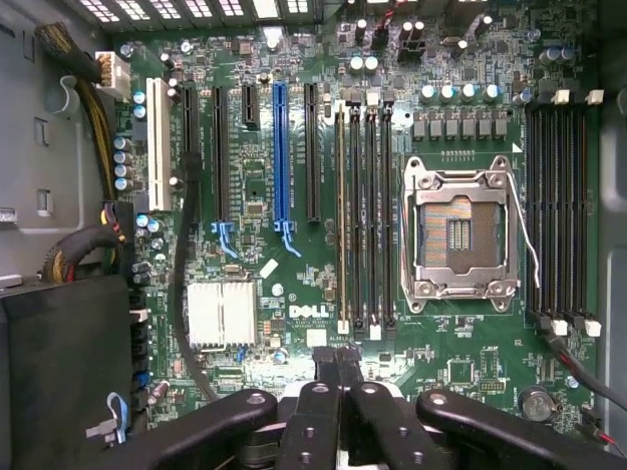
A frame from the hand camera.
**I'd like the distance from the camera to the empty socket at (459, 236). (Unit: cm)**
Maybe 26.0 cm.

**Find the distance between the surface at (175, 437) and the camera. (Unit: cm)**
8.2 cm.

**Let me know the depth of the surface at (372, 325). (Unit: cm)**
It's 25.5 cm away.

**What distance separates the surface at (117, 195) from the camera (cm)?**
It's roughly 27.2 cm from the lens.

